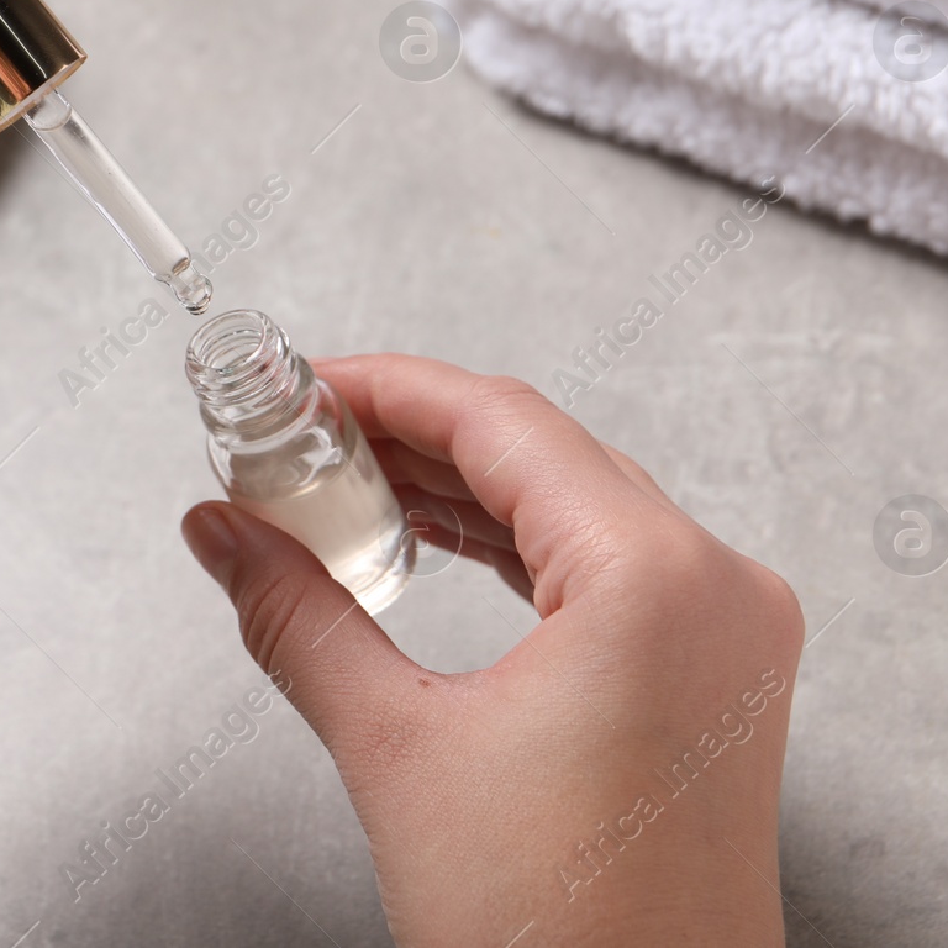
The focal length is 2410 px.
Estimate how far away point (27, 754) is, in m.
0.451
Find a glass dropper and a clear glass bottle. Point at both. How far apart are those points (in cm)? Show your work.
Glass dropper: at (26, 89), depth: about 37.3 cm
Clear glass bottle: at (299, 454), depth: about 40.6 cm
Gap in the image plane: about 7.3 cm
Depth gap = 40.6 - 37.3 = 3.3 cm
Straight-line distance = sqrt(gap in the image plane^2 + depth gap^2) = sqrt(7.3^2 + 3.3^2) = 8.0 cm
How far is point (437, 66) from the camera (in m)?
0.523
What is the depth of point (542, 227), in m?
0.498
